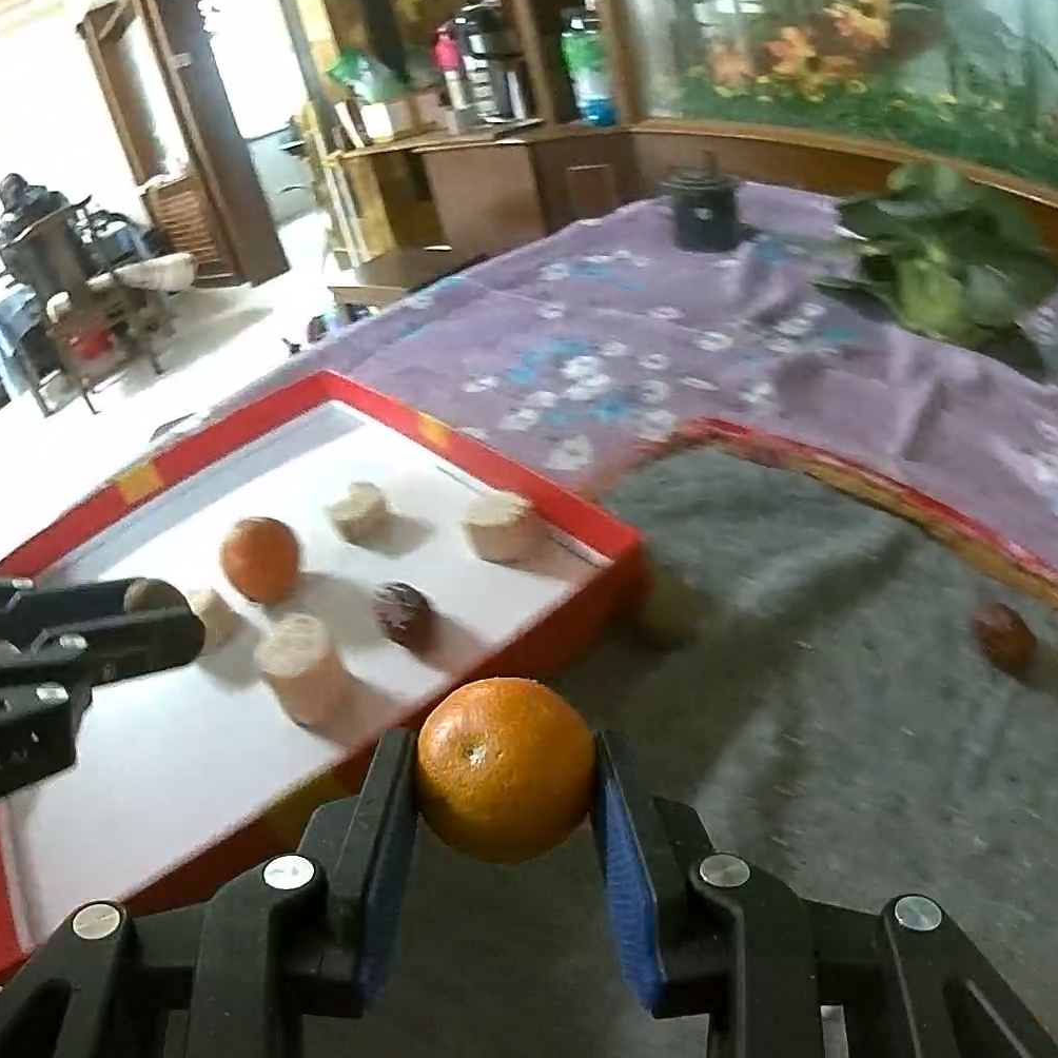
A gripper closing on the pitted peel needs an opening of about 31 mm.
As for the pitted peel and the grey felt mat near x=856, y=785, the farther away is the grey felt mat.
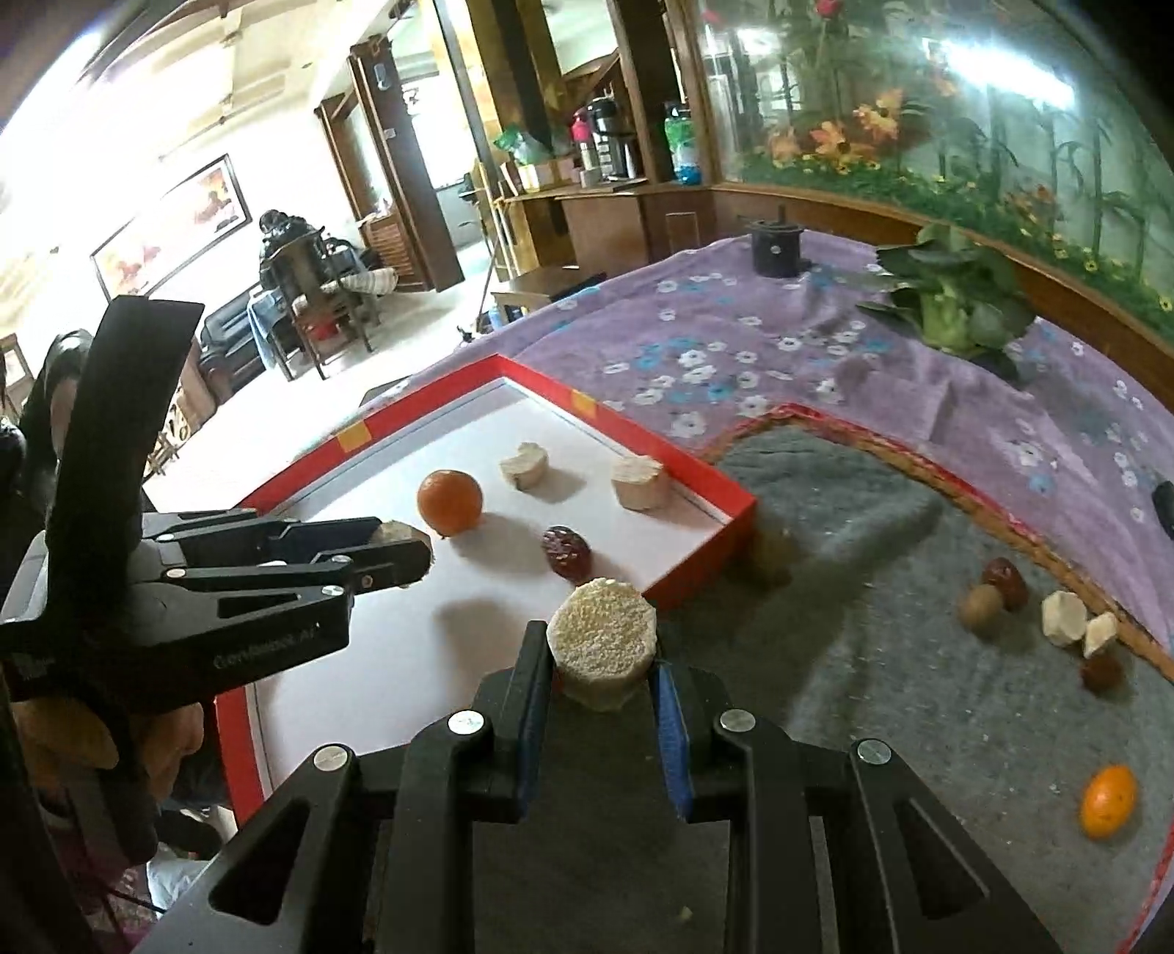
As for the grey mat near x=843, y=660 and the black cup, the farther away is the black cup.
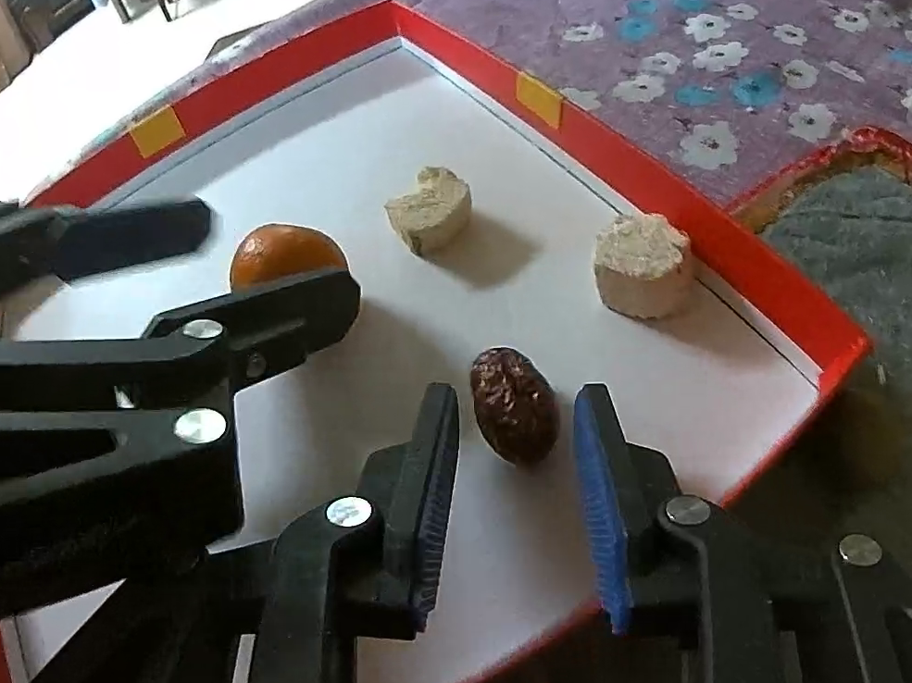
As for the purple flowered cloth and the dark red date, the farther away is the purple flowered cloth.
